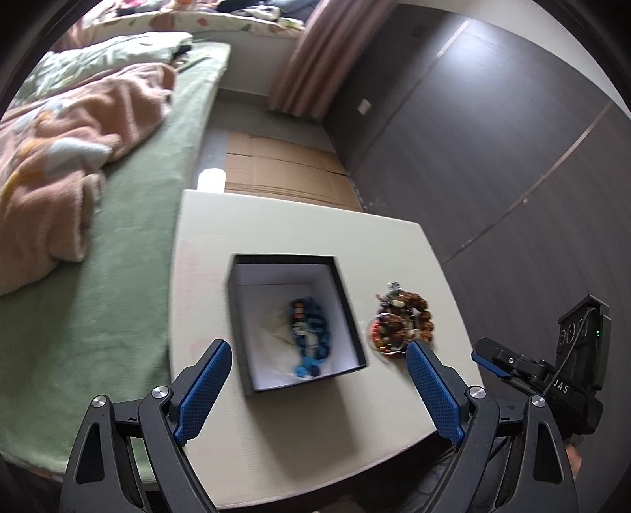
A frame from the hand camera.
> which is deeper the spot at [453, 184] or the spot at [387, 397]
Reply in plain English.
That's the spot at [453, 184].
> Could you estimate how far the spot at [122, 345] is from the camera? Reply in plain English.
Roughly 0.161 m.
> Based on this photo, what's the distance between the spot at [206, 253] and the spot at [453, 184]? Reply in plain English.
About 0.830 m, straight-line.
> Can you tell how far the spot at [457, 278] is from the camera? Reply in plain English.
I'd estimate 0.730 m.
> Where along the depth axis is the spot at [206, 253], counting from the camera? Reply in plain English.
I'd estimate 0.247 m.
